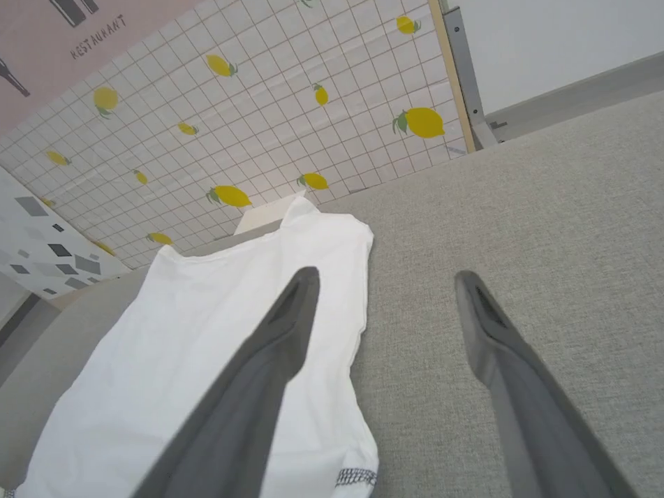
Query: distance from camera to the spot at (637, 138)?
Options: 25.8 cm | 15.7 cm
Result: 25.8 cm
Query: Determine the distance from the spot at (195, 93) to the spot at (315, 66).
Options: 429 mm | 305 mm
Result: 305 mm
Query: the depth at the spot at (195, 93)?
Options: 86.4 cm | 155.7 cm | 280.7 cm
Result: 86.4 cm
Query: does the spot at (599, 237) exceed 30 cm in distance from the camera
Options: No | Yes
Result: No
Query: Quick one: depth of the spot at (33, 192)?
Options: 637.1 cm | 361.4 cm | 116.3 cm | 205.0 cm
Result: 116.3 cm
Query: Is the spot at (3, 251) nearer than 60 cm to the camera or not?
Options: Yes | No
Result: No
